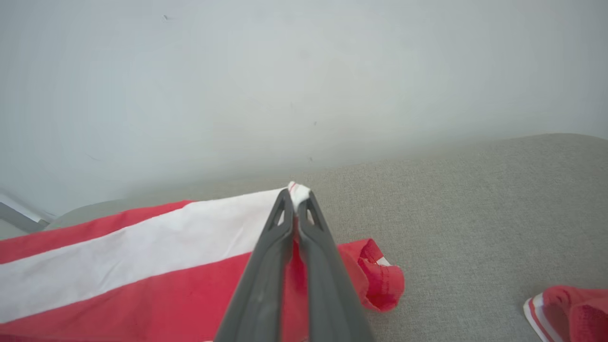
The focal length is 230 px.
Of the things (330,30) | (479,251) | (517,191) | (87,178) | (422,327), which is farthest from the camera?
(87,178)

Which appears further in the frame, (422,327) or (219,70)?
(219,70)

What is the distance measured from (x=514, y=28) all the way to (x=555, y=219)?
267mm

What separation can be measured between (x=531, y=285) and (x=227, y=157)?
0.526m

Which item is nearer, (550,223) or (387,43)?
(550,223)

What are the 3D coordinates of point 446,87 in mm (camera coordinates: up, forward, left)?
(138, 383, -240)

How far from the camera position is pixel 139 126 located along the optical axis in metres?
0.494

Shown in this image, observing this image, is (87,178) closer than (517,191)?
No

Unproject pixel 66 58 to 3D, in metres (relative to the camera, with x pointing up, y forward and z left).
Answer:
(0.202, 0.396, 0.426)

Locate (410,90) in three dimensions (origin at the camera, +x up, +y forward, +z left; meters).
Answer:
(0.136, 0.391, -0.183)

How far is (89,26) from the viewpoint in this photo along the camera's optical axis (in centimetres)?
35.6

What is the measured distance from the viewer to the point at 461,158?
0.327 m

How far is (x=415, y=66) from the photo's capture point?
1.195ft

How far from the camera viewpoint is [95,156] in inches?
22.66

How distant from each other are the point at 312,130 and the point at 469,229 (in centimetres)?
30.8

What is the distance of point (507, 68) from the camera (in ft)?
1.153

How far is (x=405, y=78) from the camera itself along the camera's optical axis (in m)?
0.378

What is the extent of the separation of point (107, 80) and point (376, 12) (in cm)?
48.2

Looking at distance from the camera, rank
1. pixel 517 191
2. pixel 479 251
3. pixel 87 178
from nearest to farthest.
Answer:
pixel 479 251
pixel 517 191
pixel 87 178

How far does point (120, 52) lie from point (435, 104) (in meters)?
0.551

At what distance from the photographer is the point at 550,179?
0.271 metres

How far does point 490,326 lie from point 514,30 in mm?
382

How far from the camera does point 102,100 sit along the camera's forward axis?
454 mm
